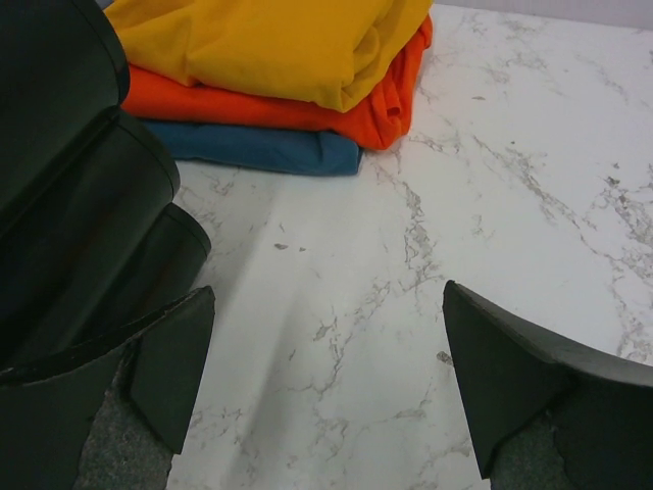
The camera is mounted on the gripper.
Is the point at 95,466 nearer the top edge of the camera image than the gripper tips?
No.
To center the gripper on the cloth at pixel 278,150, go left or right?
To grasp the cloth at pixel 278,150, the jaws have to slide left.
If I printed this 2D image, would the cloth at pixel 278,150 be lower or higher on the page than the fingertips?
The cloth at pixel 278,150 is higher in the 2D image.
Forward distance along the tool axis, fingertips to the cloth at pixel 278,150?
The fingertips would come level with the cloth at pixel 278,150 after a forward move of 0.160 metres.
